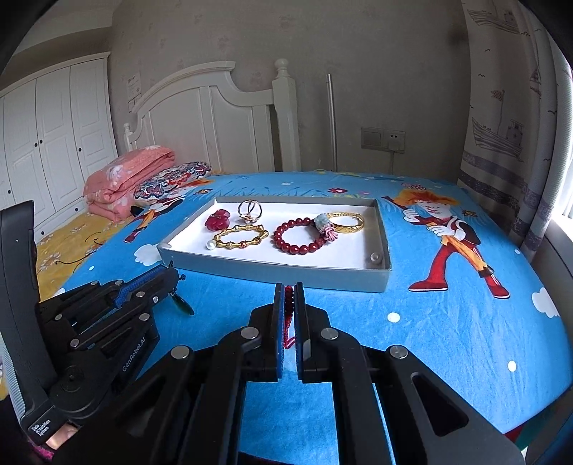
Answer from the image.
closest to cam between point (177, 212) and point (400, 332)? Reply in plain English.
Point (400, 332), by the look of it.
What's the distance from my viewpoint to point (341, 78)? Reply in plain English.
That's 683 mm.
Let me know the depth of point (149, 265). Reply in plain English.
I'd say 289 mm.
